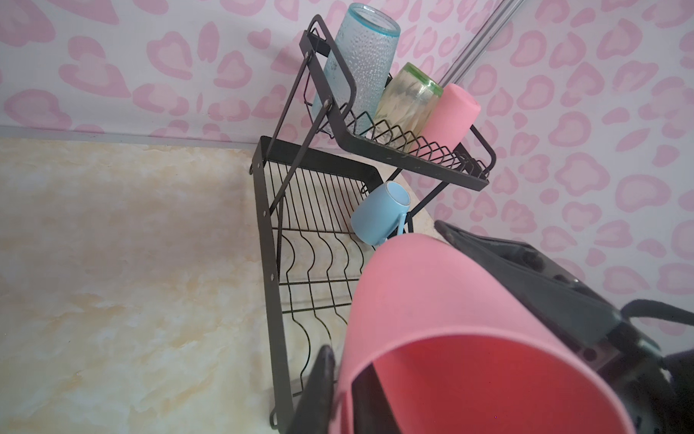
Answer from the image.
Query: Of the spot at <188, 343> and the spot at <496, 14>, is the latter farther from the camera?
Result: yes
Query: Give me the depth of the spot at <603, 136>. (Unit: millimeters)
Result: 536 millimetres
Query: Quick sanity check: the spot at <252, 42> more than 200 millimetres out from the camera?
Result: yes
Query: Give me the direct distance from the spot at <69, 348> to the spot at <252, 42>. (Unit: millimeters)
Result: 430 millimetres
Query: Which of the spot at <425, 8> and the spot at <69, 348> is the camera farther from?
Result: the spot at <425, 8>
Query: Could you work out the distance between the spot at <188, 343> and the spot at <496, 14>, in millimeters?
Result: 861 millimetres
Query: What's the distance from my viewpoint to the spot at <437, 190>, in millimeters?
Result: 459 millimetres
